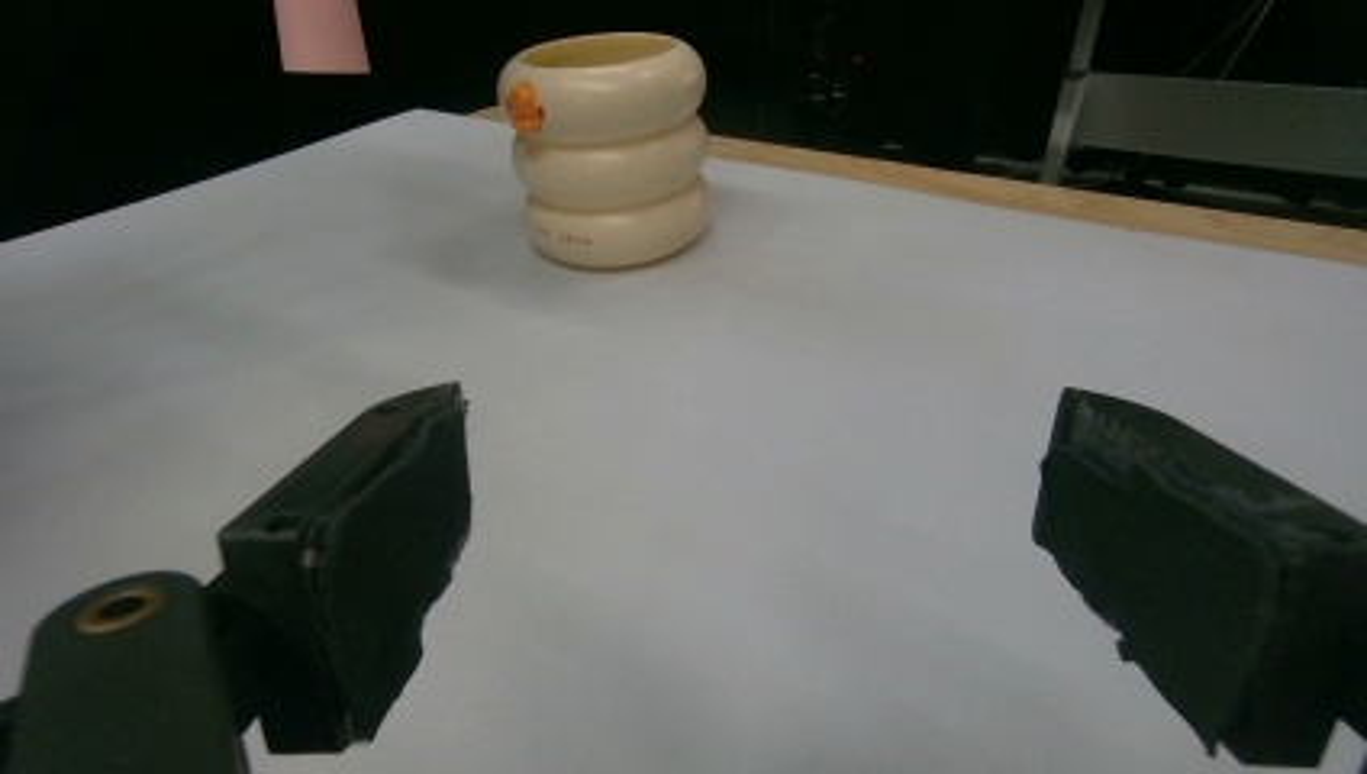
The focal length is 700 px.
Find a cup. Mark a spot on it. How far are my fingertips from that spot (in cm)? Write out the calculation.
Where the fingertips would meet: at (737, 427), depth ≈ 11.2 cm
Cup: at (601, 91), depth ≈ 31.1 cm
Ahead = object depth − fingertip depth = 31.1 − 11.2 = 19.9 cm
Right of the fingertips ≈ -4.5 cm
Down from the fingertips ≈ -13.7 cm
Total distance = √(ahead² + right² + down²) = √(19.9² + (-4.5)² + (-13.7)²) = 24.6 cm
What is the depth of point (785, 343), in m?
0.303
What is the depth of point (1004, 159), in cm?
173.1
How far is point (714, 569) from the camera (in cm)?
20.9
